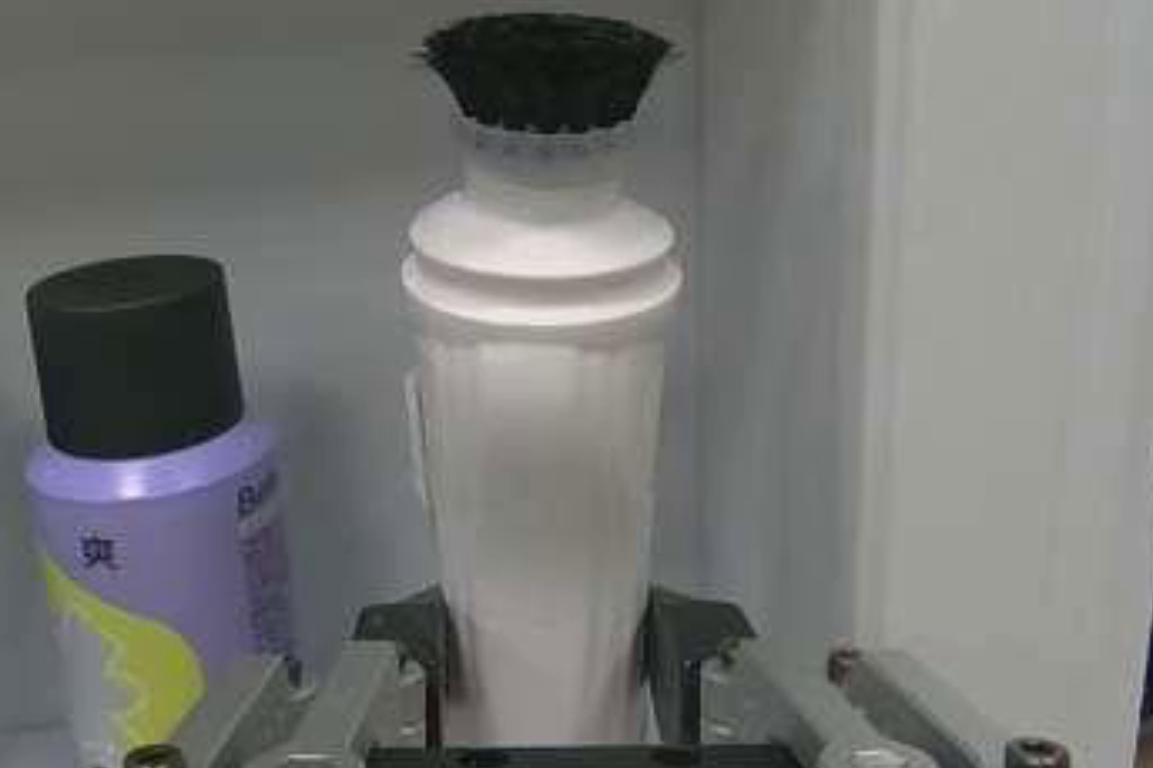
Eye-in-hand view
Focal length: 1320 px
Any idea how wide the black cap is?
(A) 33 mm (B) 56 mm (C) 93 mm (D) 20 mm
Answer:
(A)
